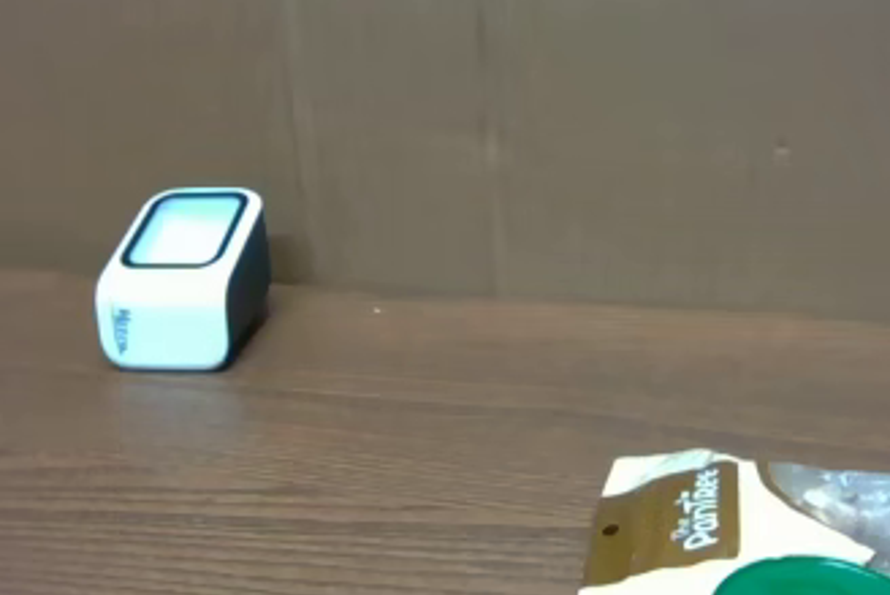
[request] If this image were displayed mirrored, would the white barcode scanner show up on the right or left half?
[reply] right
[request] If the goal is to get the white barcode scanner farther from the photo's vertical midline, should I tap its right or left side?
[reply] right
